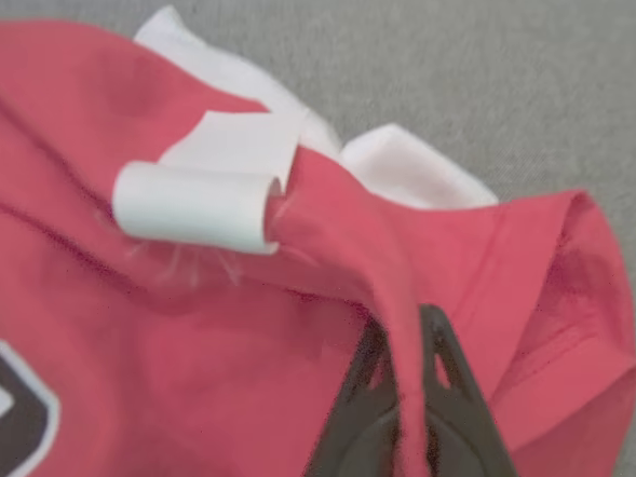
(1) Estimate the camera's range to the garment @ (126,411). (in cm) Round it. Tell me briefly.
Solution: 10 cm.
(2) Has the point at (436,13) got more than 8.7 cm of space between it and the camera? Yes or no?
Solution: Yes.
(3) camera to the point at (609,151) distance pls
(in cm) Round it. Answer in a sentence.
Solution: Its depth is about 18 cm.
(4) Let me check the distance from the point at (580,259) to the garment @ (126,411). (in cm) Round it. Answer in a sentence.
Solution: The distance is about 11 cm.
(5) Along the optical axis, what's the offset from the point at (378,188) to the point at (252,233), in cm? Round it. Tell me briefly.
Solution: Close to -5 cm.
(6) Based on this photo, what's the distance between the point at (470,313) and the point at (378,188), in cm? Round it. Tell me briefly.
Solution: Estimated: 5 cm.
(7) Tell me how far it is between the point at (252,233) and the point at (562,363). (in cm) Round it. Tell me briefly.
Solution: Roughly 8 cm.
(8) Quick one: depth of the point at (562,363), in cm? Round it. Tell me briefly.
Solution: Somewhere near 12 cm.
